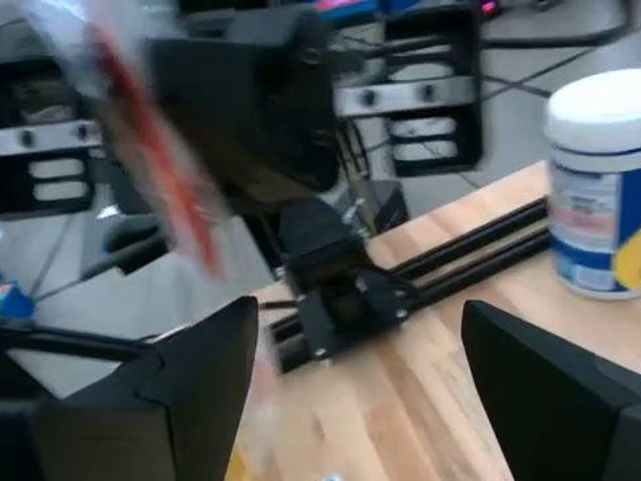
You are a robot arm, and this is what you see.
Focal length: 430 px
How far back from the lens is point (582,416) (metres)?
The camera is 0.064 metres from point (582,416).
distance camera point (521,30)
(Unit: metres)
Somewhere near 3.867 metres.
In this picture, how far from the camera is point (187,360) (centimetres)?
Approximately 7.1 centimetres.
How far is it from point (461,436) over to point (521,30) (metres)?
4.367 metres
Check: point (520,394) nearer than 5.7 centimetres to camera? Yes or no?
no
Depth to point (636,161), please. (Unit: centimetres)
35.9 centimetres or so.
